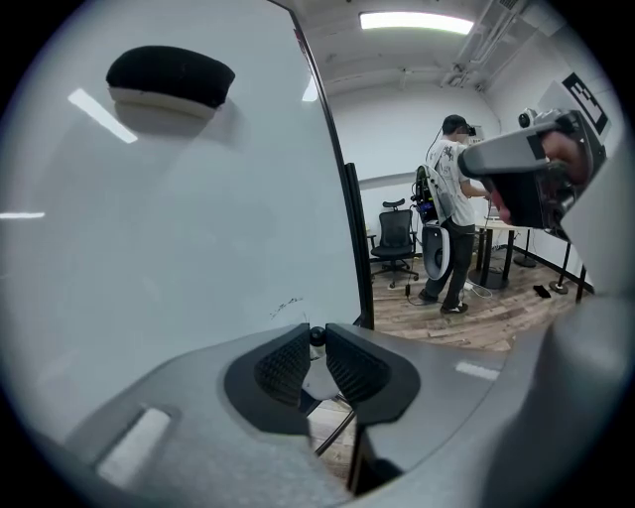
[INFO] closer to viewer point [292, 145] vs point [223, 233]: Point [223, 233]
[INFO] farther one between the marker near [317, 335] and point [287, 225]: Point [287, 225]
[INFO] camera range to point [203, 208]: 11.1cm
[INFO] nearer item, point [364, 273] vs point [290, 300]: Point [290, 300]
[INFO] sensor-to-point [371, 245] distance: 218.3cm
